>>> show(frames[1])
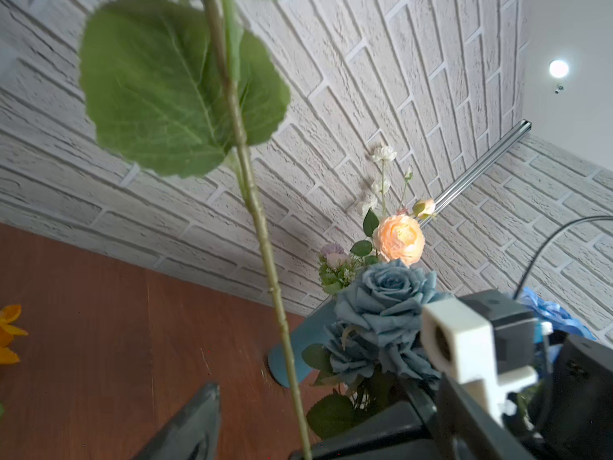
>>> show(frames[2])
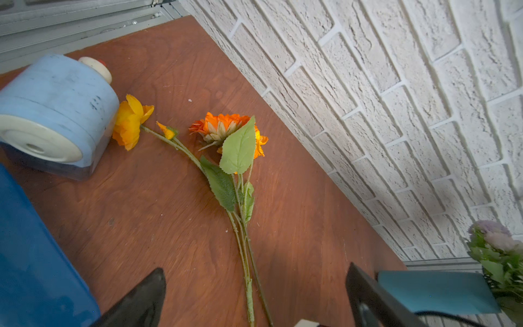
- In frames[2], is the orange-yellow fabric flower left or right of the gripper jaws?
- left
